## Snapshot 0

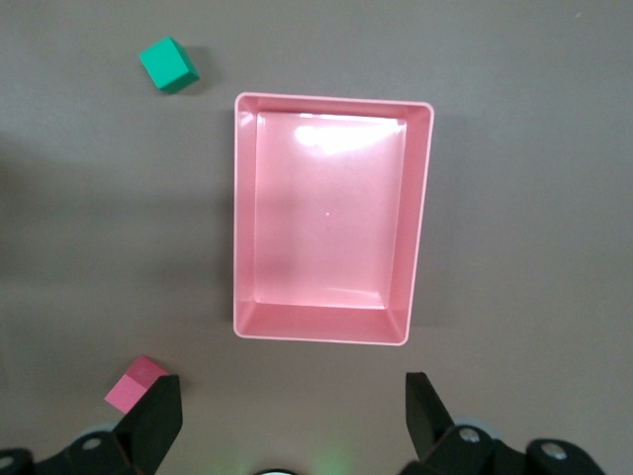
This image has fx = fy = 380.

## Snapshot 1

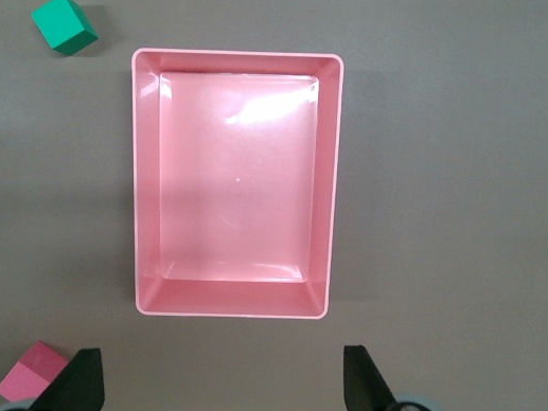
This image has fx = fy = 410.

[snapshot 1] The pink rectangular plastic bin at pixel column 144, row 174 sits 52.1cm from the camera.
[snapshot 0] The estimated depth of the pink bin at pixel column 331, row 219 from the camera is 58.7cm.
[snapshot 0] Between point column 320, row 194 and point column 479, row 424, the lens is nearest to point column 320, row 194.
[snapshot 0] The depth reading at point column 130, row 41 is 53.3cm.
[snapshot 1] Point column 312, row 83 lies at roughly 56.1cm from the camera.
